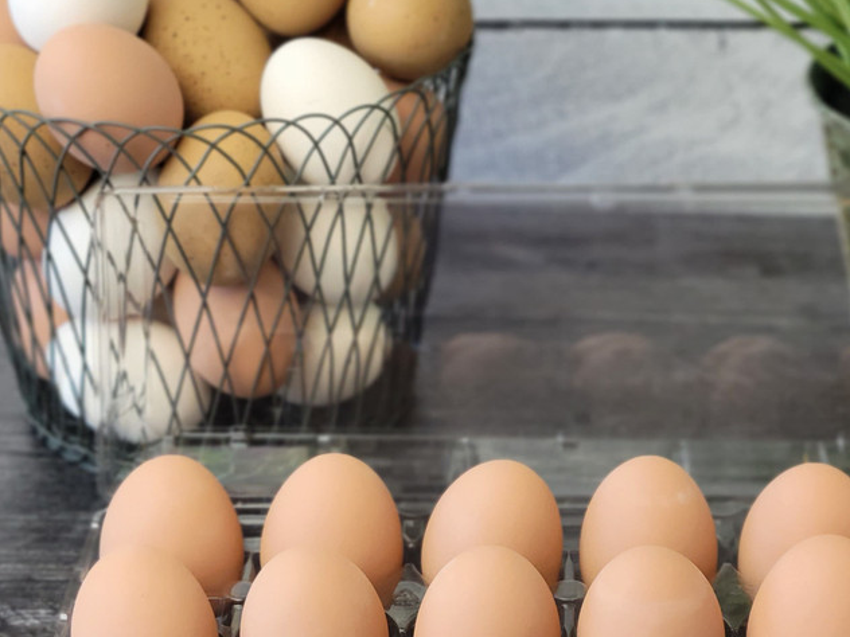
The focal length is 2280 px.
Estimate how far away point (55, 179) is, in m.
0.741
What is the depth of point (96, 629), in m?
0.636
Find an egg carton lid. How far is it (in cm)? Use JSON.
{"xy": [638, 331], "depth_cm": 80.6}
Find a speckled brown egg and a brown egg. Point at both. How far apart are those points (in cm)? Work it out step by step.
Speckled brown egg: pixel (227, 214), depth ≈ 74.1 cm
Brown egg: pixel (822, 625), depth ≈ 63.4 cm
Offset in the image plane ≈ 22.0 cm
Depth offset = 74.1 - 63.4 = 10.7 cm
Distance = √(offset in the image plane² + depth offset²) = √(22.0² + 10.7²) = 24.5 cm
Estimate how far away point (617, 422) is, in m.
0.777
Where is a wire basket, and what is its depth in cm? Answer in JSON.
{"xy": [205, 260], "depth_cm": 74.7}
